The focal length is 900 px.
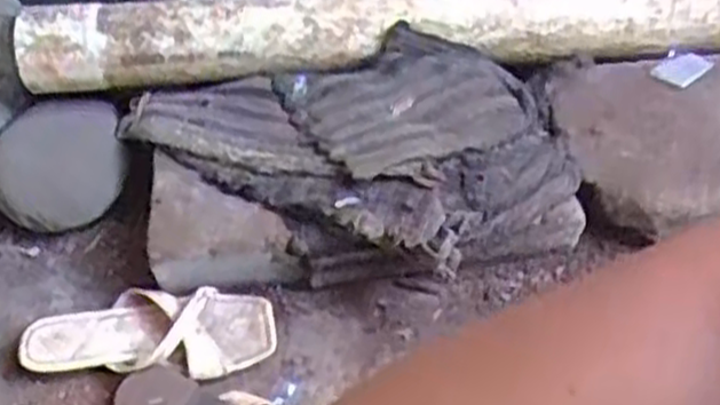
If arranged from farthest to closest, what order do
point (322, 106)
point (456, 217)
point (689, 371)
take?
point (322, 106) → point (456, 217) → point (689, 371)

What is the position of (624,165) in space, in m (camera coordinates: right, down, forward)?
(0.262, -0.037, 0.894)

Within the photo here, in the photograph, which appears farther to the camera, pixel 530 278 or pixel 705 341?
pixel 530 278

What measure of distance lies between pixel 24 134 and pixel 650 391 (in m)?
0.957

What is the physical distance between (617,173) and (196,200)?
419 millimetres

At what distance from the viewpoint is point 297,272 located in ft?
2.881

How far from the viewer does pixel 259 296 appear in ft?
2.921

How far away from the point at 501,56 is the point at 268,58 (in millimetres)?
261

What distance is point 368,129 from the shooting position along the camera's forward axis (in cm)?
91.8

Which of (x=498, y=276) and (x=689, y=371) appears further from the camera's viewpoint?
(x=498, y=276)

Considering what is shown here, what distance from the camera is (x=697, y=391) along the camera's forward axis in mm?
198

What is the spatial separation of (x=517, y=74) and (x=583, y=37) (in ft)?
0.261

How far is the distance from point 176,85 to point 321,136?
0.193 meters

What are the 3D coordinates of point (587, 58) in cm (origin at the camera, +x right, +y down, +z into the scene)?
(24.9, -15.7, 99.0)

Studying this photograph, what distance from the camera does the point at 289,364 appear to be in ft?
2.814

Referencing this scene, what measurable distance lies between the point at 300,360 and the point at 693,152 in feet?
1.410

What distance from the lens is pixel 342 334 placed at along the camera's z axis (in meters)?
0.872

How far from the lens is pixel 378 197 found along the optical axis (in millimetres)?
869

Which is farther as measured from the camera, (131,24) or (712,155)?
(131,24)

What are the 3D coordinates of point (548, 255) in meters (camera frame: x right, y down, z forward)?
(0.187, 0.053, 0.891)

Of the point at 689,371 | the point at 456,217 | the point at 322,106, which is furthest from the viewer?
the point at 322,106

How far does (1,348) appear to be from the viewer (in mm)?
901

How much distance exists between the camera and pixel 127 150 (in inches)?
38.76
